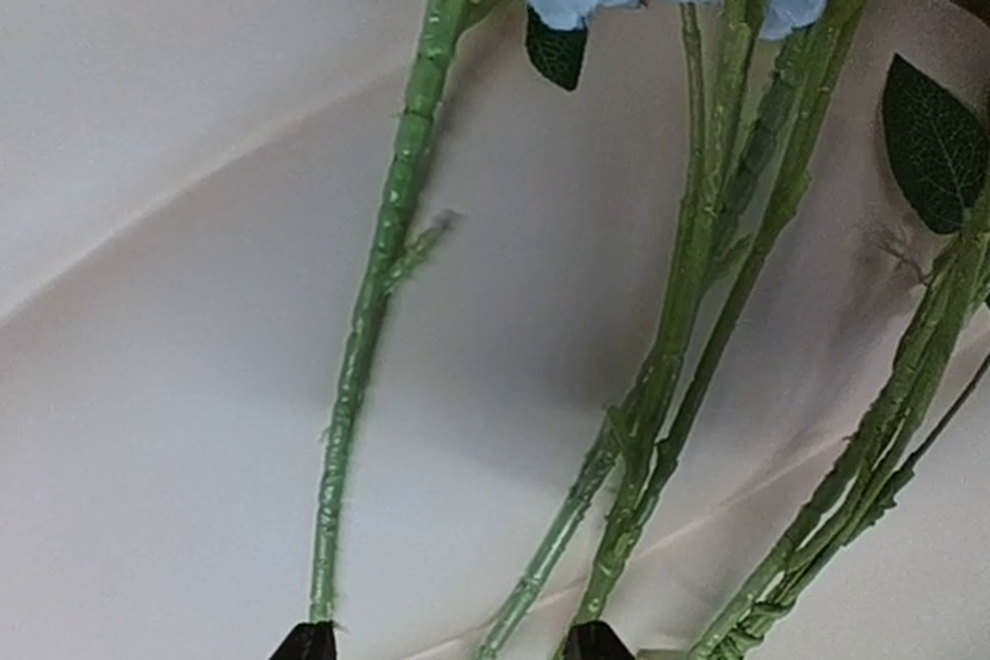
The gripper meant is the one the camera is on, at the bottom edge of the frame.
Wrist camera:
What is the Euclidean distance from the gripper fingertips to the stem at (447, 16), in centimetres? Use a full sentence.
The Euclidean distance from the gripper fingertips to the stem at (447, 16) is 11 cm.
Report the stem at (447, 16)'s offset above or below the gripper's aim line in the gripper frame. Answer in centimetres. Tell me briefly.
It's 9 cm up in the gripper's frame.
